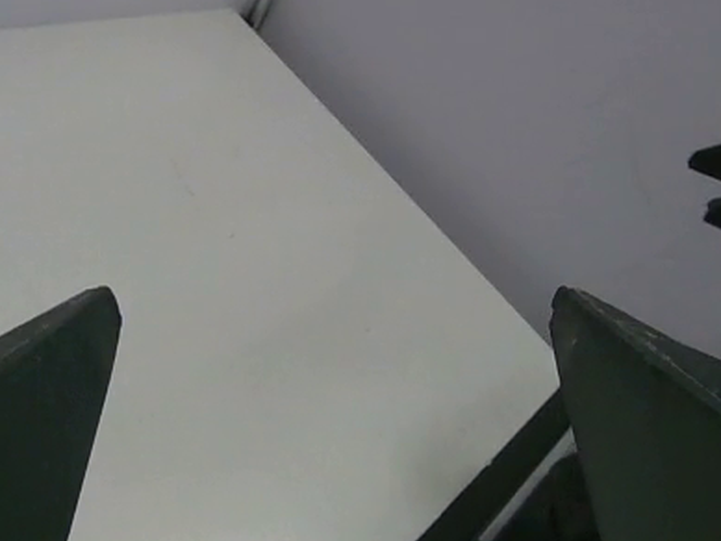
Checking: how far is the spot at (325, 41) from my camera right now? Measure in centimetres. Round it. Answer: 104
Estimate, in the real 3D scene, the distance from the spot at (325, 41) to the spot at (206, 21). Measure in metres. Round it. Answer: 0.17
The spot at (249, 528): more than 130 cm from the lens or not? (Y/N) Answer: N
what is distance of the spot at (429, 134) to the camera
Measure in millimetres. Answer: 980
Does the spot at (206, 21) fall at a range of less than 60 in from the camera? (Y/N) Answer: Y
